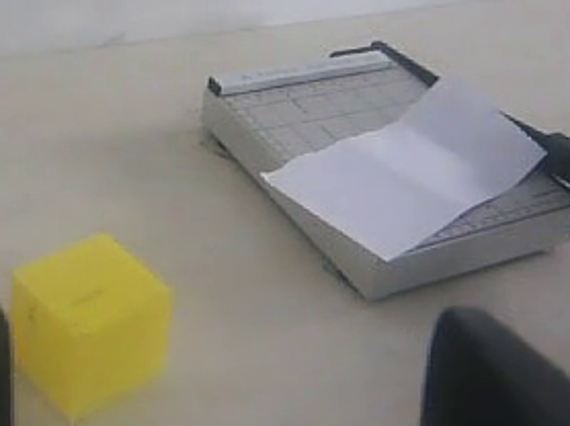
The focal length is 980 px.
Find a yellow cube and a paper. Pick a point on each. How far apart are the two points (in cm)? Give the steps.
Yellow cube: pixel (89, 318), depth: about 49.3 cm
Paper: pixel (390, 185), depth: about 66.3 cm
Gap across the image: about 18.9 cm
Depth gap = 66.3 - 49.3 = 17.0 cm
Distance = sqrt(gap across the image^2 + depth gap^2) = sqrt(18.9^2 + 17.0^2) = 25.4 cm
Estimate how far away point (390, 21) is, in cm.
98.1
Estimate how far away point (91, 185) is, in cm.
68.8
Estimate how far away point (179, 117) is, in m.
0.779
